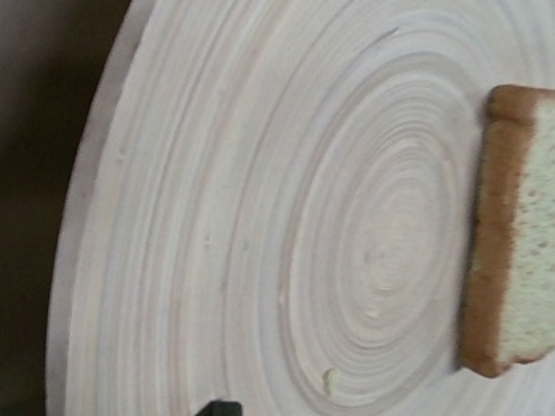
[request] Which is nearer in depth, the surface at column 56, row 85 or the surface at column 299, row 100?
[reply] The surface at column 56, row 85
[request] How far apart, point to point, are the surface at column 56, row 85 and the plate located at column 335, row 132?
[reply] 8.1 cm
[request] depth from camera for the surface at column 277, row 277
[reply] 17.2 cm
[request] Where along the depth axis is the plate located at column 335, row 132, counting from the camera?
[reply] 17.9 cm
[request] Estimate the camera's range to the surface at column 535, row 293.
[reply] 25.9 cm
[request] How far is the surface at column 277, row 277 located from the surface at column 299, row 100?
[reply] 4.9 cm
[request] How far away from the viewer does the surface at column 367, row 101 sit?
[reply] 18.8 cm
